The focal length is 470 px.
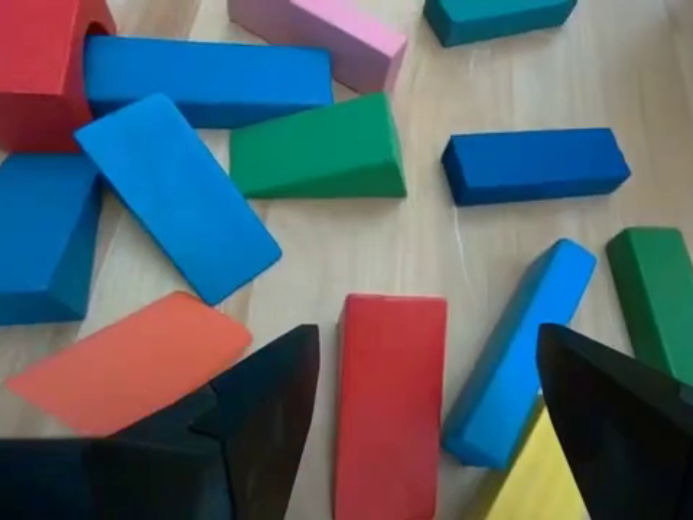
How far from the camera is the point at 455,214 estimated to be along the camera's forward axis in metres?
0.175

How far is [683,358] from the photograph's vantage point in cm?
14.6

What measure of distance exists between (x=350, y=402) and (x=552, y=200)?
116 millimetres

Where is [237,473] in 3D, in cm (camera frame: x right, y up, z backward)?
(-1.5, -2.9, -6.5)

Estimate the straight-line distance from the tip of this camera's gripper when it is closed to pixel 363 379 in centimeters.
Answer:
3.0

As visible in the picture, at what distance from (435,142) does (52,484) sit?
0.173 meters

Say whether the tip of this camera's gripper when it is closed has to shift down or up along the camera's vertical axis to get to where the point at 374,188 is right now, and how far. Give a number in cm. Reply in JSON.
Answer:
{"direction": "up", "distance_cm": 4.4}

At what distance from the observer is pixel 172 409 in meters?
0.069

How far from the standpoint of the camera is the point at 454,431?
0.128 m

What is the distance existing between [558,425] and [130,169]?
13.4 cm

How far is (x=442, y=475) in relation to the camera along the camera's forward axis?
0.138m

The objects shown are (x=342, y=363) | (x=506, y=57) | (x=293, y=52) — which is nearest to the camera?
(x=342, y=363)

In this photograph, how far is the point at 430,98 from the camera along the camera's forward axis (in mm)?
196

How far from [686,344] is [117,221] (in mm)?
195

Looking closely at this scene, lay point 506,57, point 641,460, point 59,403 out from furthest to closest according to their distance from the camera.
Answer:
point 506,57, point 59,403, point 641,460

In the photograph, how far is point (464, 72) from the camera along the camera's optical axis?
0.672 ft

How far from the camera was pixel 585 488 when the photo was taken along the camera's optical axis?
8.2 cm

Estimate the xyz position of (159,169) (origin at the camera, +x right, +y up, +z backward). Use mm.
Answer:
(-57, 28, -148)

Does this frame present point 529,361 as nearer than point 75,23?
Yes

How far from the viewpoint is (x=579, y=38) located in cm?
22.4

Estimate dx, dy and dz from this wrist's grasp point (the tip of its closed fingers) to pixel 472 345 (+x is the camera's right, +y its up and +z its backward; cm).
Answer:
(2.3, -1.0, -4.7)

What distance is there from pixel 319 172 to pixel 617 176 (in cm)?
11.5

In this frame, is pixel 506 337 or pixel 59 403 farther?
pixel 506 337

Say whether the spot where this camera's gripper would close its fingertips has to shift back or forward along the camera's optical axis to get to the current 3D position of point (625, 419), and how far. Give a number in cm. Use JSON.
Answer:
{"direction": "back", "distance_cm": 3.9}

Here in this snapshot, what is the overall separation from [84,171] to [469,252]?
0.438 ft

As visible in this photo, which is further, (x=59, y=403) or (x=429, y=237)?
(x=429, y=237)

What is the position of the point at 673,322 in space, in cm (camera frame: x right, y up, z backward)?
(11.2, -2.2, -15.1)
